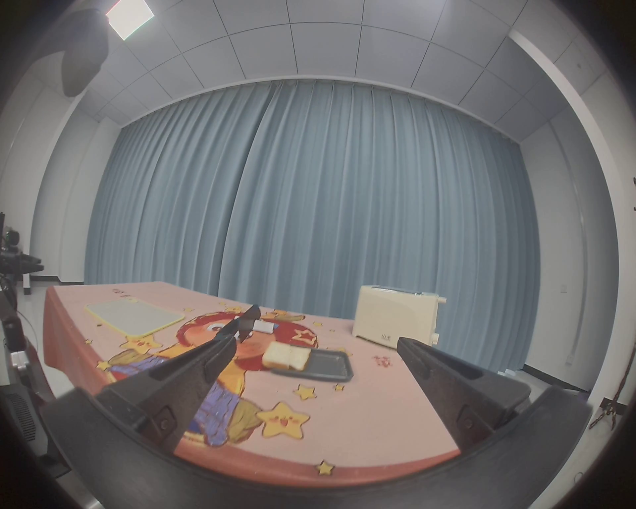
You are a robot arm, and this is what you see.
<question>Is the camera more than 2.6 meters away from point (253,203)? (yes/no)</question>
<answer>no</answer>
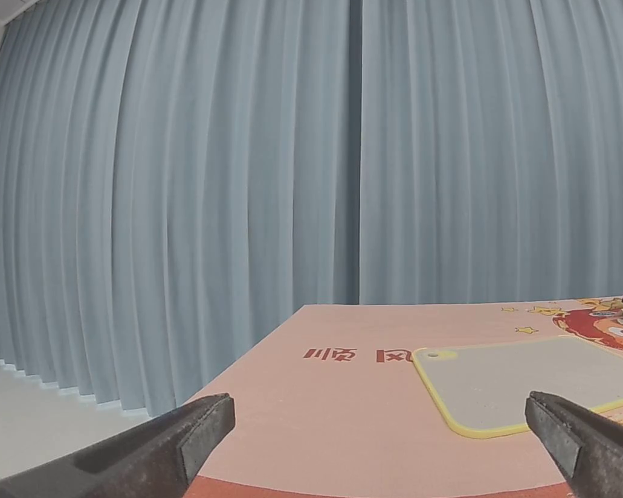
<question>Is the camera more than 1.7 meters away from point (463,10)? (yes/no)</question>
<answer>no</answer>
